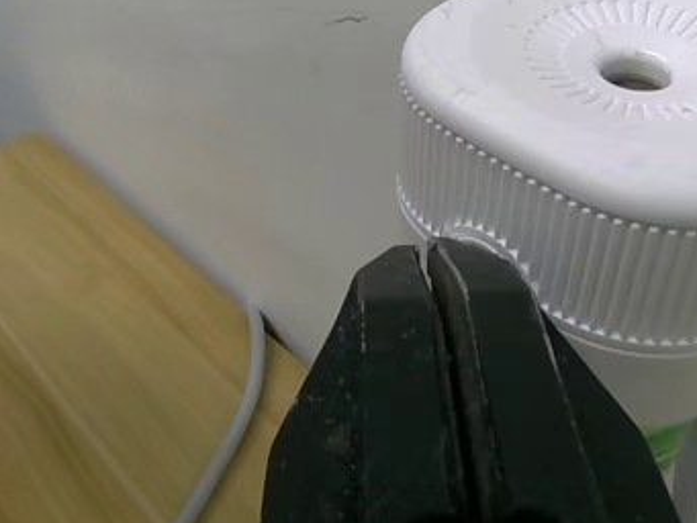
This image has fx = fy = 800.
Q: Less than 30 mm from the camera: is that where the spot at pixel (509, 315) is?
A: No
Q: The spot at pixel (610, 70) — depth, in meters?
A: The spot at pixel (610, 70) sits about 0.107 m away.
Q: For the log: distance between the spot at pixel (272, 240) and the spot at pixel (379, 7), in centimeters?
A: Around 18.0 cm.
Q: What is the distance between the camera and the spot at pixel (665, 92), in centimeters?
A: I'd estimate 9.6 cm.
